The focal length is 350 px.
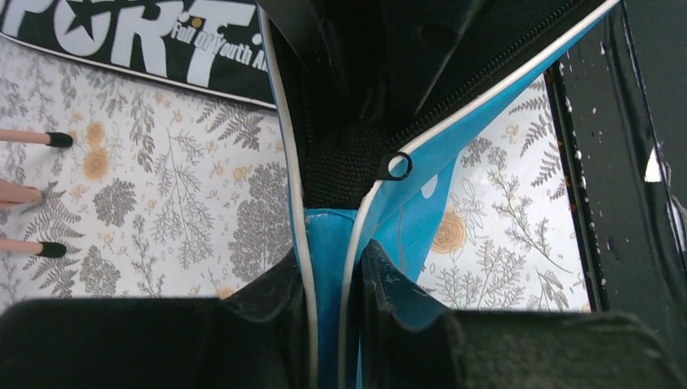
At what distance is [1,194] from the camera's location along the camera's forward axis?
15.76 inches

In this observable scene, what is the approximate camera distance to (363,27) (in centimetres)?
8.9

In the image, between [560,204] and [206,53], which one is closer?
[560,204]

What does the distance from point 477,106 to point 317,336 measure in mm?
79

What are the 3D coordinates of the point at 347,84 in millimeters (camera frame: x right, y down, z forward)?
(1, -31, 96)

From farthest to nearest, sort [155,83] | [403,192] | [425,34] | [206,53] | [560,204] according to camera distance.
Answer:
[155,83] > [206,53] > [560,204] > [403,192] > [425,34]

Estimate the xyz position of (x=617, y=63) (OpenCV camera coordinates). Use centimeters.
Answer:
(24.9, -12.3, 31.5)

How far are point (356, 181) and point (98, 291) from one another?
0.448m

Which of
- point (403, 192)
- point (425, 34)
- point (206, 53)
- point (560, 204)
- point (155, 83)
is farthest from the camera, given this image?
point (155, 83)

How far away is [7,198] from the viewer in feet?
1.333

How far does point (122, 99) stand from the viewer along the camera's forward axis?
1.435 feet

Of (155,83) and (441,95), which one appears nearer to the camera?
(441,95)

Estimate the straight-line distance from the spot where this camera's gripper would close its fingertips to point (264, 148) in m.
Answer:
0.262

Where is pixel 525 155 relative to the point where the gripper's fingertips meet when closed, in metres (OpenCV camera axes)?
(0.171, -0.059, 0.175)

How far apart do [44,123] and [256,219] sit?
34.1 centimetres

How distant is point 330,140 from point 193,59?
1.201 ft

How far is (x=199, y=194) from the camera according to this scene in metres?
0.397

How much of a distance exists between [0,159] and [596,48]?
72.6 cm

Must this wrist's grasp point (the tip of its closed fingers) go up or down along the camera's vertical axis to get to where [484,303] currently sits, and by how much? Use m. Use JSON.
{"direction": "down", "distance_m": 0.078}

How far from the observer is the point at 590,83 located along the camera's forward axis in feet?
1.043

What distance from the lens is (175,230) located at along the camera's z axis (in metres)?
0.399

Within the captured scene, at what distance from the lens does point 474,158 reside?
1.096ft

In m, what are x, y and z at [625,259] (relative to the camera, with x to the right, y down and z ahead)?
(0.241, 0.053, 0.296)

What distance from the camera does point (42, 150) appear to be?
0.457m

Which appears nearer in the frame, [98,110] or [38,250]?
[38,250]

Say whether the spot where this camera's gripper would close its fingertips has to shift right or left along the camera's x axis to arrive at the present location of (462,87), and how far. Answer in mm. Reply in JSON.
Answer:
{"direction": "right", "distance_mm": 35}

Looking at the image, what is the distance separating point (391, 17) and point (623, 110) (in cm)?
34.4
